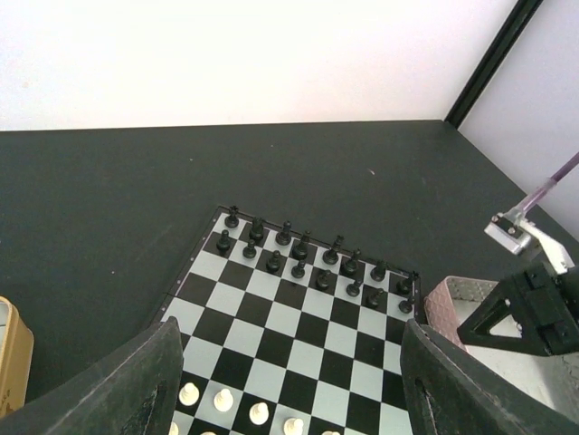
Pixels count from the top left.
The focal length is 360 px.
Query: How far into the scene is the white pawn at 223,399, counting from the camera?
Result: 29.6 cm
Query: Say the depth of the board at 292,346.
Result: 34.7 cm
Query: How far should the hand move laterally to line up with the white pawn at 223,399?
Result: 5.9 cm to the left
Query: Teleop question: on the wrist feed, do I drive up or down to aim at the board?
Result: Down
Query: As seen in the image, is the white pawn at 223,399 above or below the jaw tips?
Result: Below
